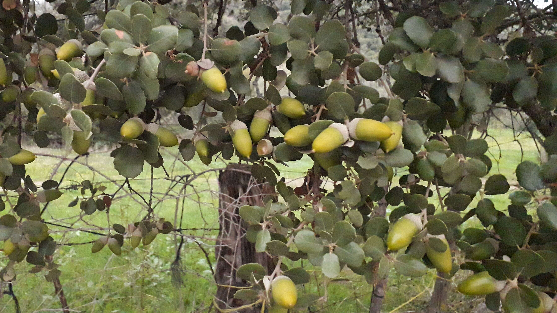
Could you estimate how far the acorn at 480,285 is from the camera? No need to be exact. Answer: 15 inches
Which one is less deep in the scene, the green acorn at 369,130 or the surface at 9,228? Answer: the green acorn at 369,130
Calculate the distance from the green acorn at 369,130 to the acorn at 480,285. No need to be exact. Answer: 6 inches
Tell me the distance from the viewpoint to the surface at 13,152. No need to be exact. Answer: 17 inches
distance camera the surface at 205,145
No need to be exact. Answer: 16 inches
